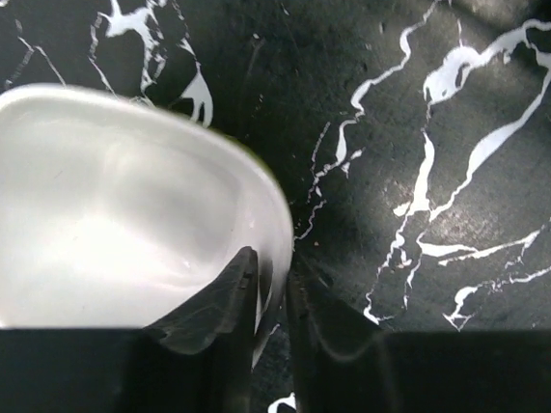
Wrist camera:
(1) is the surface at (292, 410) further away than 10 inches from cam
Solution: no
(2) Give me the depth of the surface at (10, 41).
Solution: 6.2 inches
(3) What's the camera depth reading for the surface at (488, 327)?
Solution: 6.7 inches
